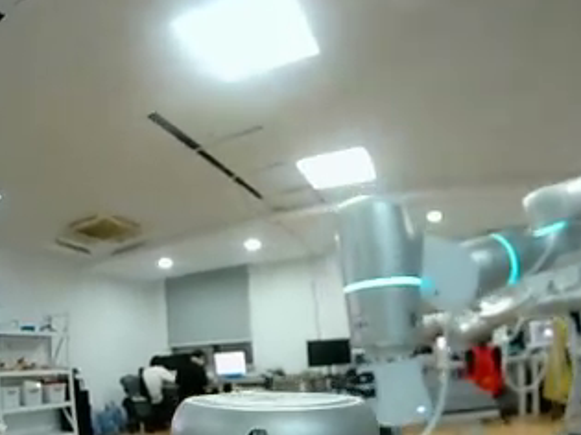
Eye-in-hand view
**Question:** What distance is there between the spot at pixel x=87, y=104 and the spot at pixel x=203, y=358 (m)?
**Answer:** 3.96 m

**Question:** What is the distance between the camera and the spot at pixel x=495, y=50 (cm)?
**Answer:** 205 cm

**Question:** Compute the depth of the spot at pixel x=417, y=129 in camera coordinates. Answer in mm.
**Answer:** 2957 mm

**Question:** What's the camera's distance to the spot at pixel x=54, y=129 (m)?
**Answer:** 2.39 m

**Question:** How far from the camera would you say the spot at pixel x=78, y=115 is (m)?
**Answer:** 2.32 m

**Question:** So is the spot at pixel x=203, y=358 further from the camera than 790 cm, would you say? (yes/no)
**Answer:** no

